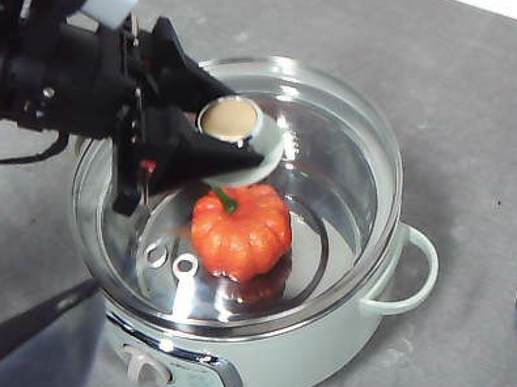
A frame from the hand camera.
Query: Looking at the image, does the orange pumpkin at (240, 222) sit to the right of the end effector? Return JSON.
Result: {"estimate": false}
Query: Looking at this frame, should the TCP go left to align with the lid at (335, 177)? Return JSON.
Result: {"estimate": false}
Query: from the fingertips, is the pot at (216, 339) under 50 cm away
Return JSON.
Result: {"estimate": true}
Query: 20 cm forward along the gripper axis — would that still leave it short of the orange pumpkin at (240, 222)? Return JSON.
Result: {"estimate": true}
